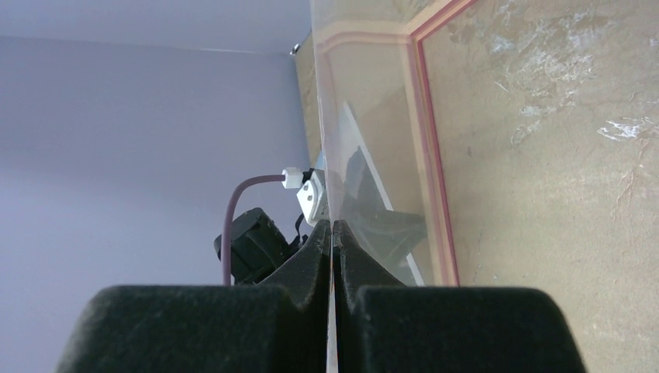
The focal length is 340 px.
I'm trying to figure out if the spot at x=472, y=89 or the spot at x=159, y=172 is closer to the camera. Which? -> the spot at x=472, y=89
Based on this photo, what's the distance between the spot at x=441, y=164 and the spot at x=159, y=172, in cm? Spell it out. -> fifty-nine centimetres
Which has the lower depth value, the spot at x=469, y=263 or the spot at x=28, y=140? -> the spot at x=469, y=263
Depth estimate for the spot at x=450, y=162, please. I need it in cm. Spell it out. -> thirty-nine centimetres
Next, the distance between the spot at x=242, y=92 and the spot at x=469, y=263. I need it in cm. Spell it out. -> sixty-five centimetres
